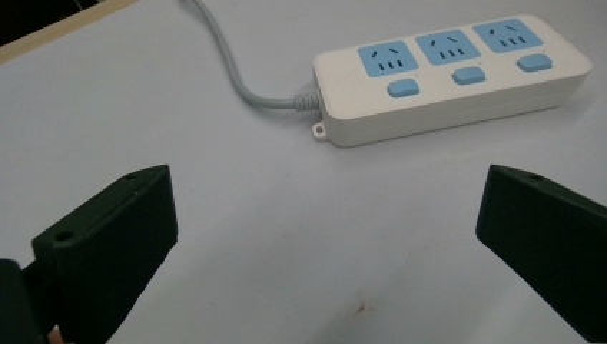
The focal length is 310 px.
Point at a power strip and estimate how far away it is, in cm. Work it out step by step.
Position in the image: (491, 69)
Edge pixels: (321, 102), (580, 52)
Span in pixels = √((580 - 321)² + (102 - 52)²) = 264 px
Real span ≈ 16.7 cm
Distance = focal length · real span / span in pixels = 310 · 16.7 / 264 = 19.6 cm
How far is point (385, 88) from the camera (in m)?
0.198
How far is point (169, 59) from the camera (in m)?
0.299
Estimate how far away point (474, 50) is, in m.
0.206
